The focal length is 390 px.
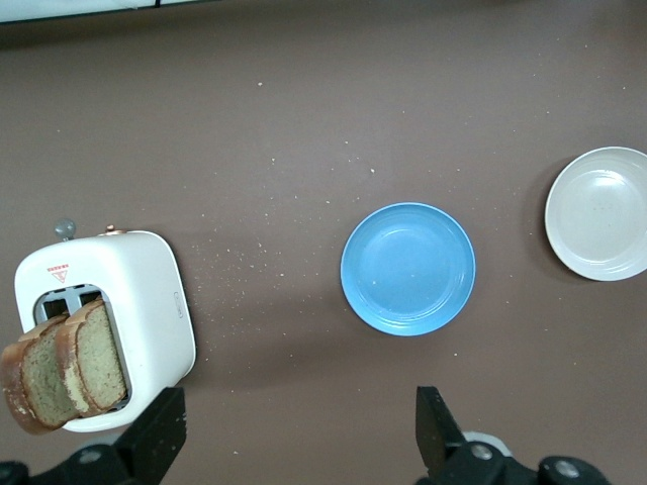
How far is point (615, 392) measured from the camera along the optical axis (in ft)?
2.024

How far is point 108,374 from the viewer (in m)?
0.418

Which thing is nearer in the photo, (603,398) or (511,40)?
(511,40)

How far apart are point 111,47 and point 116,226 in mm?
258

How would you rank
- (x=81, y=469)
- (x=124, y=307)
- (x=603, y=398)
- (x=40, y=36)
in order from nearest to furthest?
(x=81, y=469) < (x=124, y=307) < (x=40, y=36) < (x=603, y=398)

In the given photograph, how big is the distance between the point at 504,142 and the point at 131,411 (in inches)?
24.18

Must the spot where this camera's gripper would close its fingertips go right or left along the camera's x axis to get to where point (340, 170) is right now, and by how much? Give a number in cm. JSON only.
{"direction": "right", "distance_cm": 3.0}

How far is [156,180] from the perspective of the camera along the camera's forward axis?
22.82 inches

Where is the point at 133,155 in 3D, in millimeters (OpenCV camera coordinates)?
(-285, -136, 576)

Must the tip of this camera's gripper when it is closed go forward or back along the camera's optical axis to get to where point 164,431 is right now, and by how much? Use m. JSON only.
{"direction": "back", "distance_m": 0.034}

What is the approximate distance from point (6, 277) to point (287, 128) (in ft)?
1.579

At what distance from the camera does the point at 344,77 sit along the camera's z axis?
570 mm

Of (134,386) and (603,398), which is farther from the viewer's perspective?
(603,398)

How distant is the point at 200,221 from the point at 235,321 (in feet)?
0.527

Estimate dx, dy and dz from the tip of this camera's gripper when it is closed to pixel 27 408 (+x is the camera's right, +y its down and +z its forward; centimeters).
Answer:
(-27.4, 9.2, 20.6)

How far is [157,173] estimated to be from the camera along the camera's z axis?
579 mm

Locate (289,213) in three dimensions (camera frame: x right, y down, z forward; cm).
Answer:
(-5.6, -5.0, 58.8)

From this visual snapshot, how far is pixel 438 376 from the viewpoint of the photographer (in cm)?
61.2

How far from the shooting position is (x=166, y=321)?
49.0 cm

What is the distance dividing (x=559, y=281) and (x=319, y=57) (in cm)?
49.6

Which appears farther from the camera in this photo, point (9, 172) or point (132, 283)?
point (9, 172)

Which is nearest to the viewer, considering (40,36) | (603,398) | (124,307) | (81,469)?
(81,469)

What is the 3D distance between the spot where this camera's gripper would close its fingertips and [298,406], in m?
0.487

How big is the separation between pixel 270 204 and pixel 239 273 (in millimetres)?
114

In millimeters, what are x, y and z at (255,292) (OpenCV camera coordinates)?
(-109, 69, 597)

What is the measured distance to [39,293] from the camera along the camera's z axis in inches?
17.04

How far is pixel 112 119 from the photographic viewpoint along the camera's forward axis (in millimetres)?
570
